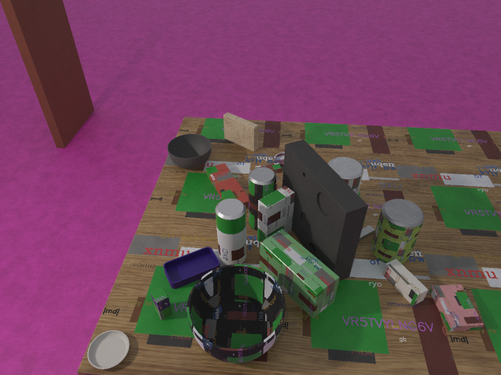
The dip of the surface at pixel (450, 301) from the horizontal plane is 0°.
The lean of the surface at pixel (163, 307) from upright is 0°.
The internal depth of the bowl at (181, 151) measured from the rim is 5.0 centimetres.
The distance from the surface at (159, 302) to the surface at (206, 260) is 14.5 centimetres.
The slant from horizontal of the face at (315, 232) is 90°.
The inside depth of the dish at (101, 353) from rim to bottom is 0.7 centimetres.
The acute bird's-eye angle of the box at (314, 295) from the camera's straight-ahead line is 39°.
